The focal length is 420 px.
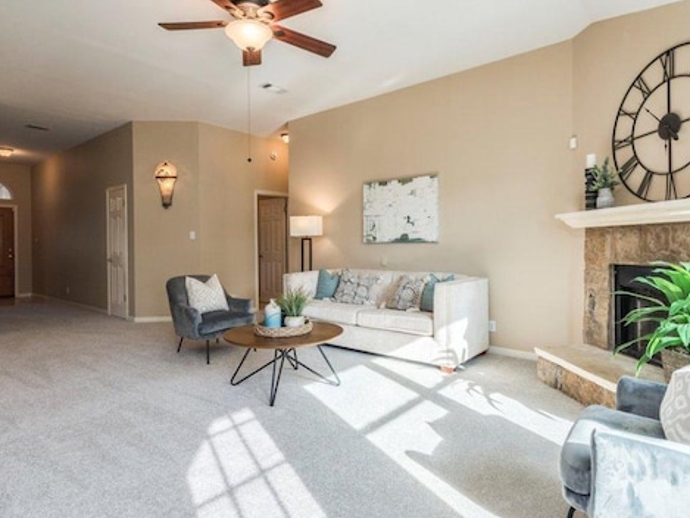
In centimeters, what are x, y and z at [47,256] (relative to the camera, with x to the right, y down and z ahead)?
(-601, -6, 862)

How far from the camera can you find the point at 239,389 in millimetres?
3340

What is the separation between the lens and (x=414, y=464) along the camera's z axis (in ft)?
7.24

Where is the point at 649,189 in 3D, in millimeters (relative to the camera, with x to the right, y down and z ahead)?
(2277, -525, 3087)

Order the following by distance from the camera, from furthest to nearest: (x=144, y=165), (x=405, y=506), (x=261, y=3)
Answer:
(x=144, y=165)
(x=261, y=3)
(x=405, y=506)

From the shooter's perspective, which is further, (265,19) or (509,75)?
(509,75)

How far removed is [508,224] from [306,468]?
3022 millimetres

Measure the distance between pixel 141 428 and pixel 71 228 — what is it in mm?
6589

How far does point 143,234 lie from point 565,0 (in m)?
5.82

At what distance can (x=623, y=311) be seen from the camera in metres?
3.33

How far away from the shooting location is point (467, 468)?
7.08 feet

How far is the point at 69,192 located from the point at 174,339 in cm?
467

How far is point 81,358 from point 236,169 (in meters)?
3.56

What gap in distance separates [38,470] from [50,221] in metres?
7.81

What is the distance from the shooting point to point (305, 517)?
5.92 feet

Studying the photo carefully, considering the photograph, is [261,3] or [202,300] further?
[202,300]

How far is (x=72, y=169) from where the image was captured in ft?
25.3

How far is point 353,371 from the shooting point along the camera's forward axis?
3.74m

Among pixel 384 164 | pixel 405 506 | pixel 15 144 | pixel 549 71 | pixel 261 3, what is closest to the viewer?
pixel 405 506

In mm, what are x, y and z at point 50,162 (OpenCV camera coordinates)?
(-5844, -1929, 8398)

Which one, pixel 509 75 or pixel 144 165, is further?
pixel 144 165

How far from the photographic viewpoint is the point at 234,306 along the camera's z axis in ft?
14.7

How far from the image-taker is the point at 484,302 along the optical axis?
162 inches
